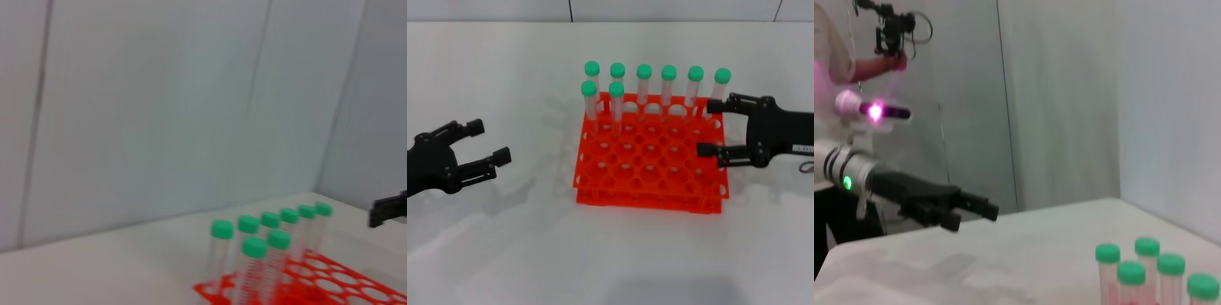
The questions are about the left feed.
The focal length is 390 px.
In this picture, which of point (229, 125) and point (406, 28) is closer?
point (229, 125)

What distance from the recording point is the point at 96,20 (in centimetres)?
45.6

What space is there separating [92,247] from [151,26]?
0.296 m

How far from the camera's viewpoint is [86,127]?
0.487m

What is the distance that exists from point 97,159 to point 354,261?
1.421ft

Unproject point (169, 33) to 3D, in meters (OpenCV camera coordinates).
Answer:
(-0.041, -0.165, 0.534)

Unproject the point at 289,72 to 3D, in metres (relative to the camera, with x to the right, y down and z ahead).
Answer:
(0.177, -0.160, 0.762)

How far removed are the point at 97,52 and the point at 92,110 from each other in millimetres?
71

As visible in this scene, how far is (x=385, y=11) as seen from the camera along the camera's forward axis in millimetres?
877

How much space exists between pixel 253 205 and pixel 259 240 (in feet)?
1.542

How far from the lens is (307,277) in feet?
1.396

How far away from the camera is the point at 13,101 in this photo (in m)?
0.420

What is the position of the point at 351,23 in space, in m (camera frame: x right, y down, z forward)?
(0.341, -0.292, 0.874)

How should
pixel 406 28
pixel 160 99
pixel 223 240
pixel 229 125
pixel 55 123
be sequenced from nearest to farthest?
pixel 223 240 < pixel 55 123 < pixel 160 99 < pixel 229 125 < pixel 406 28

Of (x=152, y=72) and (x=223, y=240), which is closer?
(x=223, y=240)

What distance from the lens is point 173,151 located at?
60.7 centimetres

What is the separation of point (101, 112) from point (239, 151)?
310mm

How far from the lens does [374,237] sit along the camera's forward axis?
76.6cm

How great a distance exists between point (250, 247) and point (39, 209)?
280 mm

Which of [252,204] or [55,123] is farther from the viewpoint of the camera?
[252,204]

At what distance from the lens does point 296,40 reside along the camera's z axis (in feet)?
2.440

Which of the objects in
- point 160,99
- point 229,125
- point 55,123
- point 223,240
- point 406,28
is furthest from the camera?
point 406,28

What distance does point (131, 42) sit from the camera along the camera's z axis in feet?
1.629
